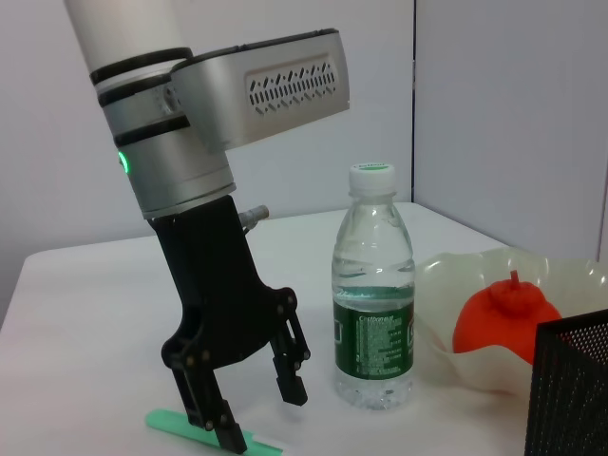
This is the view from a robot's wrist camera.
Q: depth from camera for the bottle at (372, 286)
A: 15.5in
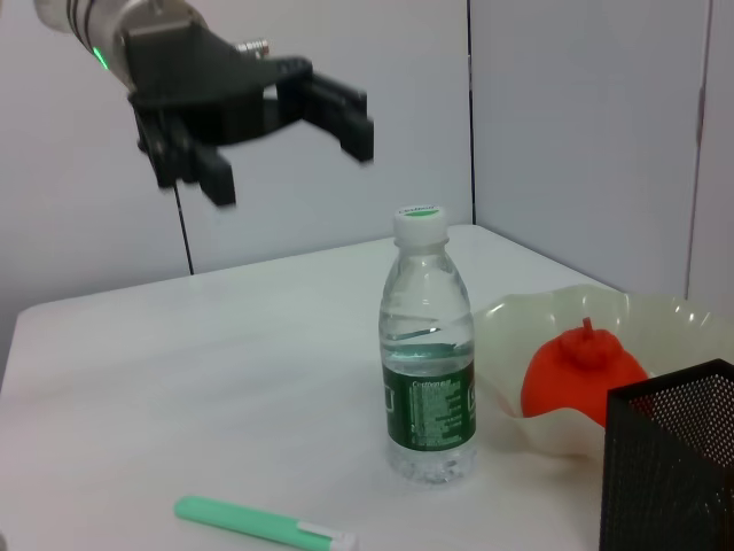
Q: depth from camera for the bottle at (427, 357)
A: 16.4in
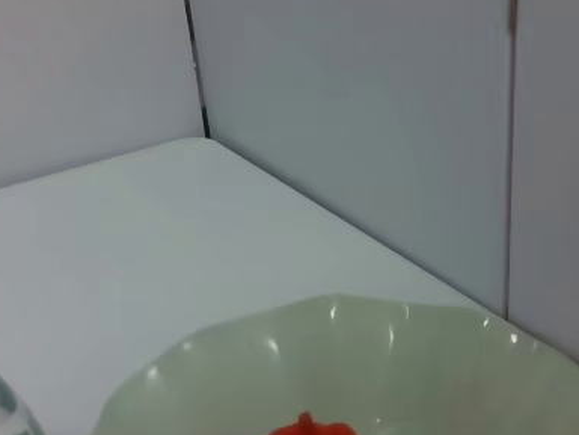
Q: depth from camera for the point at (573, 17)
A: 16.2in
